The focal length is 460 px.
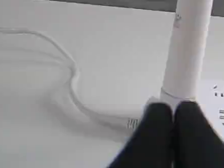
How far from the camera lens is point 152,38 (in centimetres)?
67.7

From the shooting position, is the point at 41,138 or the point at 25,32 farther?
the point at 25,32

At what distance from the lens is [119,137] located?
475 mm

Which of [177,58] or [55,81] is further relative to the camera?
[55,81]

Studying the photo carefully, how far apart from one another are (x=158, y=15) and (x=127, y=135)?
0.324m

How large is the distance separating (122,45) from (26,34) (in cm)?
14.3

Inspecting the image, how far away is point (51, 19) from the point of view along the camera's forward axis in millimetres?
732

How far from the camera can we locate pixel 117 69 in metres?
0.595

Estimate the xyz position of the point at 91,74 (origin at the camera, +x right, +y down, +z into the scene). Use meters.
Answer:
(-0.025, -0.012, 0.586)

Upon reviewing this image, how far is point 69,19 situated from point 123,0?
656 millimetres

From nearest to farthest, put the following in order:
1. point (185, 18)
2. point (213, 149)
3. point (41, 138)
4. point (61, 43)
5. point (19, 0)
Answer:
point (213, 149) → point (185, 18) → point (41, 138) → point (61, 43) → point (19, 0)

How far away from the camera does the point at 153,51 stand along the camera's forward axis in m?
0.641

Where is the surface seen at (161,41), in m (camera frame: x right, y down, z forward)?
(0.072, -0.061, 0.666)

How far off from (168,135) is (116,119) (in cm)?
40.2

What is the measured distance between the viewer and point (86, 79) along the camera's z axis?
1.890ft

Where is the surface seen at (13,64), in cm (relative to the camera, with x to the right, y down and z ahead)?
(-12.5, -2.7, 61.1)

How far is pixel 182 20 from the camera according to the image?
0.394 m

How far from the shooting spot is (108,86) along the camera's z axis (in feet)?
1.833

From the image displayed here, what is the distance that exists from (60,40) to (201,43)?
310mm

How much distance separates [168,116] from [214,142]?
1.6 cm

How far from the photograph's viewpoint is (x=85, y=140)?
1.552ft

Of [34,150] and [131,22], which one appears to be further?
[131,22]

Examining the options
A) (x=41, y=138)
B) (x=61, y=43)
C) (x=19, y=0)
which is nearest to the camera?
(x=41, y=138)
